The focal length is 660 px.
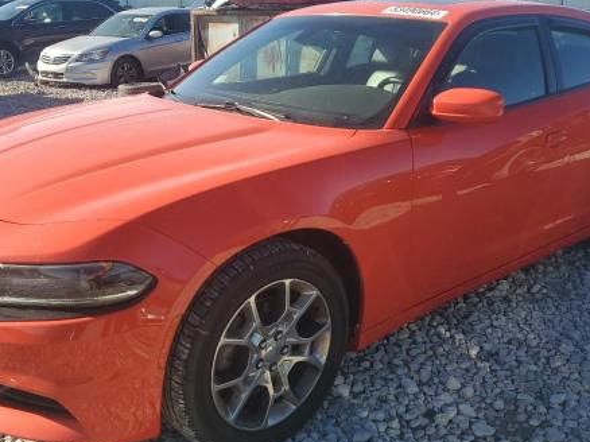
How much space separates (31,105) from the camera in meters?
9.95

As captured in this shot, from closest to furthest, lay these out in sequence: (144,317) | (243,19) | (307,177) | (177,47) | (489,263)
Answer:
(144,317)
(307,177)
(489,263)
(243,19)
(177,47)

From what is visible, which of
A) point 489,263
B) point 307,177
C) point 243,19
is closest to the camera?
point 307,177

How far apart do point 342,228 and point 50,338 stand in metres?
1.10

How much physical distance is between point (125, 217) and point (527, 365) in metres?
2.06

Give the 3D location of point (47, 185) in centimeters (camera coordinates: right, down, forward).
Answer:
(-87, -13, 231)

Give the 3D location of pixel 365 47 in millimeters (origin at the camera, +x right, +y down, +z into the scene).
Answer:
(351, -861, 3277)

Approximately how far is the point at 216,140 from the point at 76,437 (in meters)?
1.23

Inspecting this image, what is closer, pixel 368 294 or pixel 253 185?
pixel 253 185

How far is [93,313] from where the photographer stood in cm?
198

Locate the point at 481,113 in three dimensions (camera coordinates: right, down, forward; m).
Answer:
(0.76, -0.44, 2.69)

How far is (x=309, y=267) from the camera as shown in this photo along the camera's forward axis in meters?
2.42

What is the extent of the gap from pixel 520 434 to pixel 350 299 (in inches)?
33.6

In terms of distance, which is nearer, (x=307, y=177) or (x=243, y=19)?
(x=307, y=177)

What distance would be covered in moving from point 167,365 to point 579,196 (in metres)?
2.60

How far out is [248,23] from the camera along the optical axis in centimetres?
827

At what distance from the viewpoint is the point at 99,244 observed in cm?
196

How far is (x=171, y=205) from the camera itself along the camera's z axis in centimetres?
209

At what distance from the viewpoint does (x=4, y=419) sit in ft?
6.89

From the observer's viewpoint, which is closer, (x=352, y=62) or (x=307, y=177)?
(x=307, y=177)

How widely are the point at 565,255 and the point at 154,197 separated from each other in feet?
10.4

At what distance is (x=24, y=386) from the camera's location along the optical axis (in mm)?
2031

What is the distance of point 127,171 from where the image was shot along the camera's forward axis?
2379 millimetres
